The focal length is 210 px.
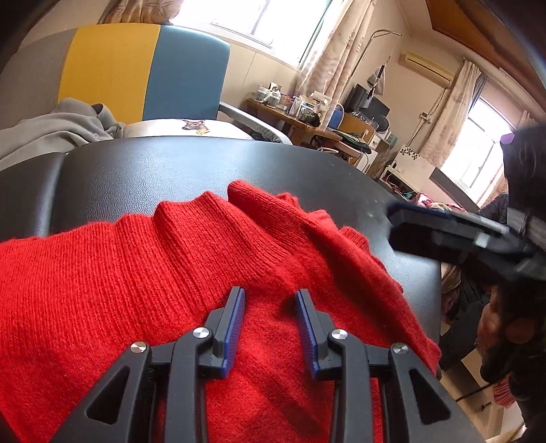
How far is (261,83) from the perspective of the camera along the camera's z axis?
116.9 cm

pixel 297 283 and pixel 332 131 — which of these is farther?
pixel 332 131

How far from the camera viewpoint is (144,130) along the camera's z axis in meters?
0.525

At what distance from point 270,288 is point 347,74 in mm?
1840

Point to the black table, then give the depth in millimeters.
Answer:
[171, 170], 257 millimeters

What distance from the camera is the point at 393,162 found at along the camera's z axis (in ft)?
7.581

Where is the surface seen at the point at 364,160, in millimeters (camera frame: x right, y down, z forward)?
(969, -780, 1882)

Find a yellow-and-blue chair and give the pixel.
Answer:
(147, 72)

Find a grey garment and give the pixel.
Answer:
(58, 126)

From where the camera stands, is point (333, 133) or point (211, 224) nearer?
point (211, 224)

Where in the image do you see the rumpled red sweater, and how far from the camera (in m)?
(164, 273), 0.118 m

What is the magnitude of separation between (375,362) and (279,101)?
1460 millimetres

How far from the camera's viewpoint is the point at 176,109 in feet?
2.291

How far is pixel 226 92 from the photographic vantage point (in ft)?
3.506

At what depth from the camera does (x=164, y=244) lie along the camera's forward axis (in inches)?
5.27

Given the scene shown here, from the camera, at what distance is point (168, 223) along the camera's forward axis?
0.144 metres

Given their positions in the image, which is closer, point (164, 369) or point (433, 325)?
point (164, 369)

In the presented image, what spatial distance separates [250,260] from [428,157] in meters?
3.033

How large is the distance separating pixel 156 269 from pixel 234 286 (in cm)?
5.1

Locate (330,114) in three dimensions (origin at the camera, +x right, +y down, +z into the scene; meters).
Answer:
(0.488, -0.966, 1.401)

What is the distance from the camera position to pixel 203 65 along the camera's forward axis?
0.651 m
